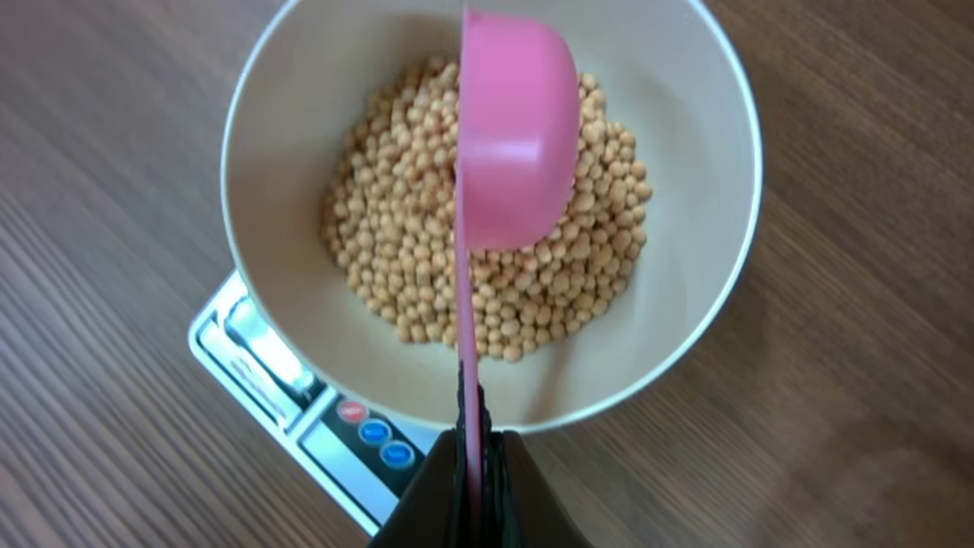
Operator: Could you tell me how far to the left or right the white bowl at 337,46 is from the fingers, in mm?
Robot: Left 55 mm
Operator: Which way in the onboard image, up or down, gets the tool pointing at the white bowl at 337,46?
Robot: Up
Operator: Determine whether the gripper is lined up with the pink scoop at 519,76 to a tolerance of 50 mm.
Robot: Nope
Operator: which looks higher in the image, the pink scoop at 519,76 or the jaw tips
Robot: The pink scoop at 519,76
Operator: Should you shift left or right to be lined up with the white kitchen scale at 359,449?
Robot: Left
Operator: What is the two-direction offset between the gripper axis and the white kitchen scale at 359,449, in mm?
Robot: Left 57 mm and down 98 mm
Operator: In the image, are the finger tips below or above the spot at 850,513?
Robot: Above
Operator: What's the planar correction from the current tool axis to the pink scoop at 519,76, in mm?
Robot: Right 8 mm and up 66 mm
